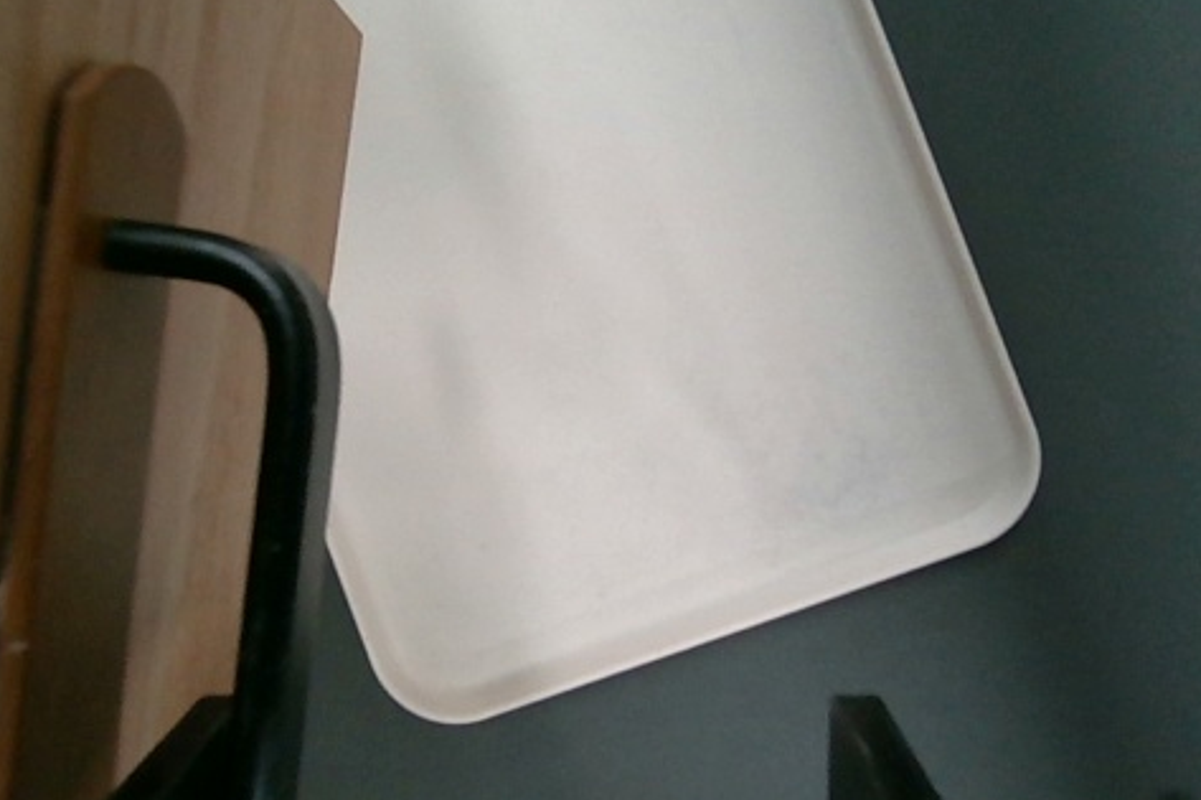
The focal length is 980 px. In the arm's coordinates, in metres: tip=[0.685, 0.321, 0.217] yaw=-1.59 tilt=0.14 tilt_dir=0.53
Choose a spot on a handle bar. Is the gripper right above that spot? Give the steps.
Handle bar: pixel (293, 529)
Where the gripper would land: (616, 507)
Gap right in the picture ~ -0.027 m
Gap up in the picture ~ 0.034 m (measured parallel to the ground, though from here the point appears below the landing spot)
Picture right, in the arm's axes = (cos(yaw), sin(yaw)) = (cos(-1.59), sin(-1.59)) = (-0.019, -1.000)
Picture up, in the arm's axes = (-sin(yaw), cos(yaw)) = (1.000, -0.019)
Move = gap right * picture right + gap up * picture up = -0.027 * (-0.019, -1.000) + 0.034 * (1.000, -0.019) = (0.035, 0.026) m
New position = tip + move = (0.685, 0.321) + (0.035, 0.026) = (0.720, 0.347) m
Length of the move = sqrt(0.035**2 + 0.026**2) = 0.044 m
Lined up (within 0.02 m)? 0.044 >= 0.02, so no
